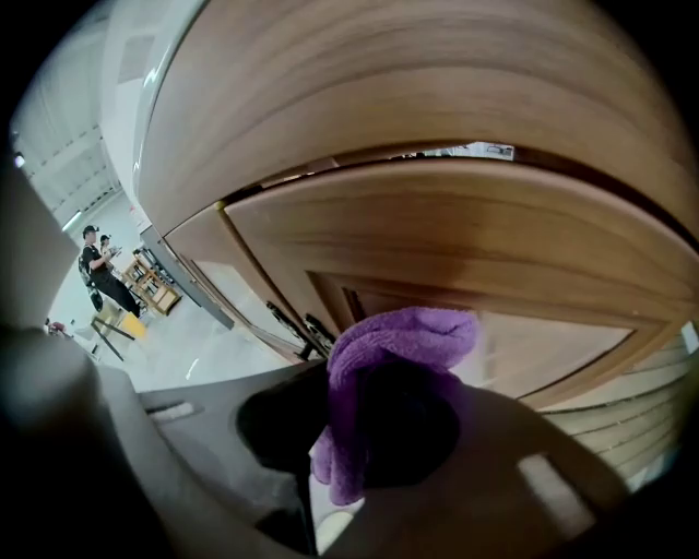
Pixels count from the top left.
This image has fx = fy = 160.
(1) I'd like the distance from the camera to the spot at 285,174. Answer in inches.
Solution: Around 2.3 inches.
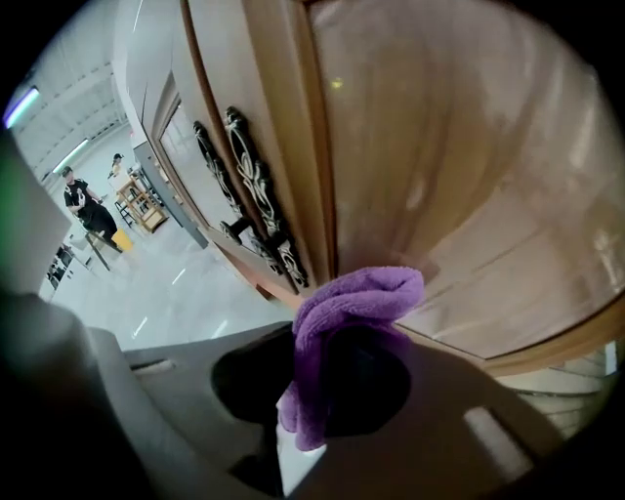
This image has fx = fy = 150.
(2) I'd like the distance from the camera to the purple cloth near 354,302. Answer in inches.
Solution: Around 3.0 inches.
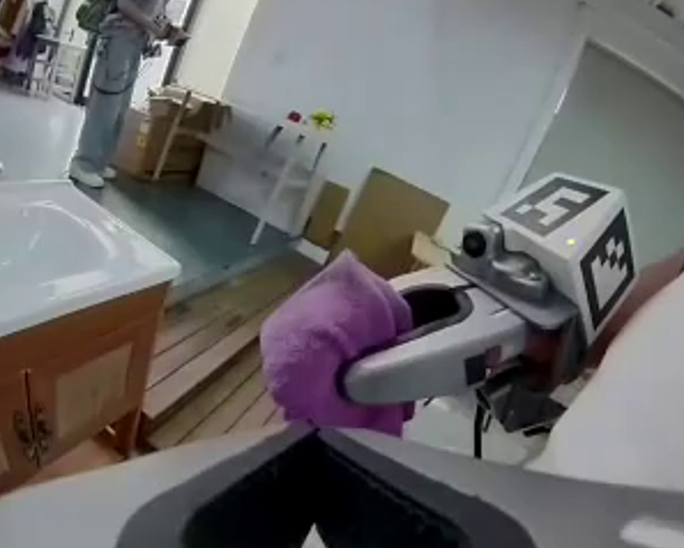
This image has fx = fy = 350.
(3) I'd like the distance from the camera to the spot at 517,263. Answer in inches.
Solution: Around 7.7 inches.
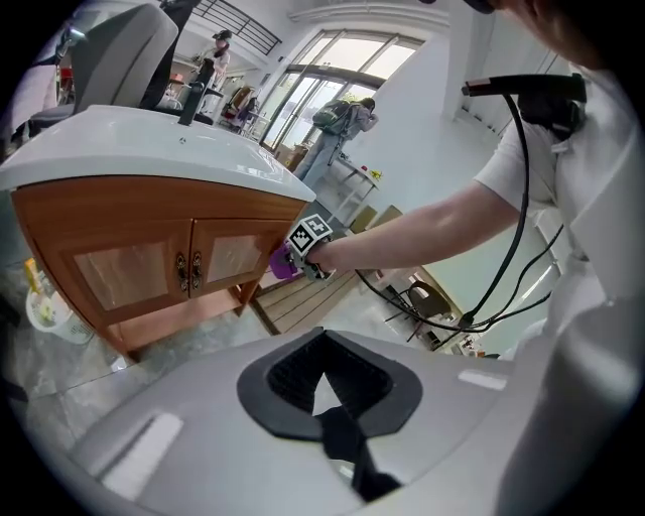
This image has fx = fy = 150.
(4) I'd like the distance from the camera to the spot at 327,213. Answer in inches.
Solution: Around 91.2 inches.
